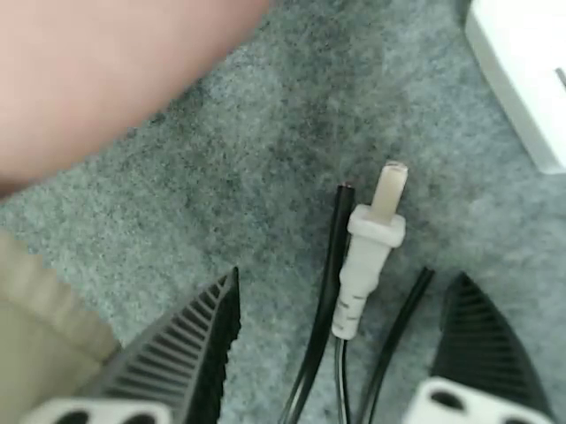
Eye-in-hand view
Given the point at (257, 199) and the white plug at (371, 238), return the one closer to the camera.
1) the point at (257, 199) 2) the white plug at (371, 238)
2
